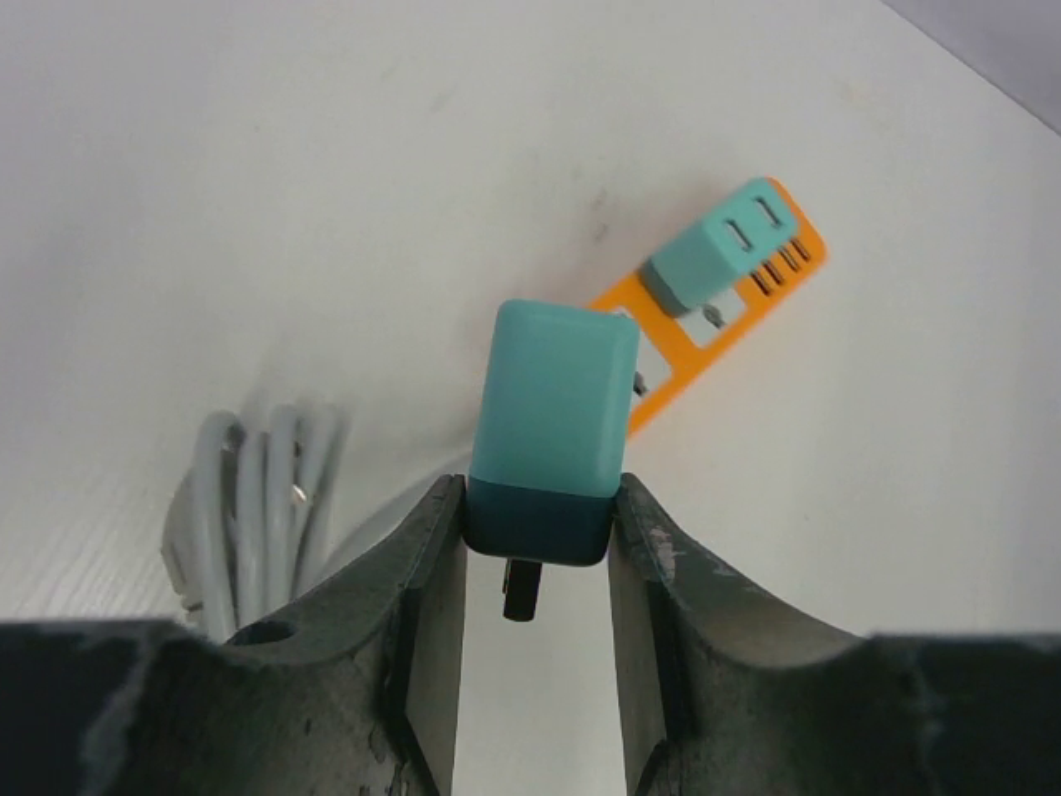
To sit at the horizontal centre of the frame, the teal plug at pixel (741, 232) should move left.
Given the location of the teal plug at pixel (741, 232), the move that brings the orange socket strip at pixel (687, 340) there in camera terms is 1.2 centimeters right, 3.4 centimeters up and 3.5 centimeters back.
